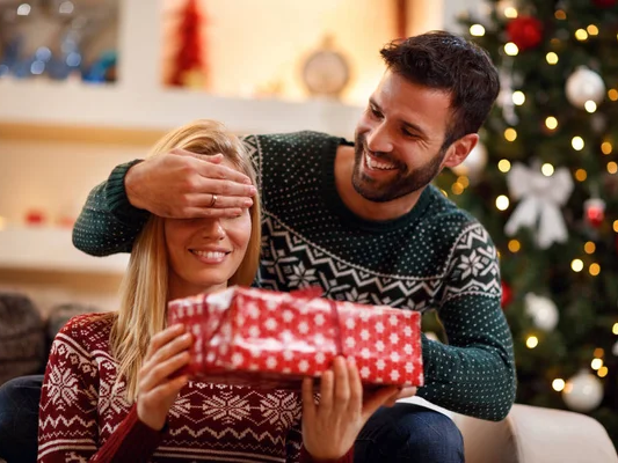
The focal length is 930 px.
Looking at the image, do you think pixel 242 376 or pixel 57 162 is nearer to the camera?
pixel 242 376

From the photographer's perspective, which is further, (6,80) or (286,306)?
(6,80)

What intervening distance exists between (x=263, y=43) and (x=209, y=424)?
316 cm

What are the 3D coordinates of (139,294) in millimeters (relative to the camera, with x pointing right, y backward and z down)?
(-282, -1548, 105)

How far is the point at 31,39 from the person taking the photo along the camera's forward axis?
4.18 metres

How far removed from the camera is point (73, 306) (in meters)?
2.48

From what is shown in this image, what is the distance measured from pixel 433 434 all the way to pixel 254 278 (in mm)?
434

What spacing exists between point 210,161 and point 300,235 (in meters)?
0.52

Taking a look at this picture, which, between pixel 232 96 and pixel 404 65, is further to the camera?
pixel 232 96

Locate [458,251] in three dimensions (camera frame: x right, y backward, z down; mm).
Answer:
(306, -1899, 41)

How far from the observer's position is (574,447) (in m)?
1.74

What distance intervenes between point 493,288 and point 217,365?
90 cm

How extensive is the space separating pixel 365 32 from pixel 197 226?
10.4ft

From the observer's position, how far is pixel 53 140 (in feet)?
14.1

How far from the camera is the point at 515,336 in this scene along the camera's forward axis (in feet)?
10.2

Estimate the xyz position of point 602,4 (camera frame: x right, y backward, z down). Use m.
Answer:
(1.05, -3.33, -0.82)

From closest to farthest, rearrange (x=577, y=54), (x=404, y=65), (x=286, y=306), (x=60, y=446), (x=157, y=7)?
(x=286, y=306), (x=60, y=446), (x=404, y=65), (x=577, y=54), (x=157, y=7)

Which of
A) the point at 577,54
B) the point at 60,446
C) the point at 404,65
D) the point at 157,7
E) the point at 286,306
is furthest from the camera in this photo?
the point at 157,7

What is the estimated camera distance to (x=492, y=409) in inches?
66.1

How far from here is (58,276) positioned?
4.25 m

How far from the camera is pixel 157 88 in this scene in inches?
157

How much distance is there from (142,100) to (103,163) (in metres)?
0.49

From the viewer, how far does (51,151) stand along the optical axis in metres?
4.32
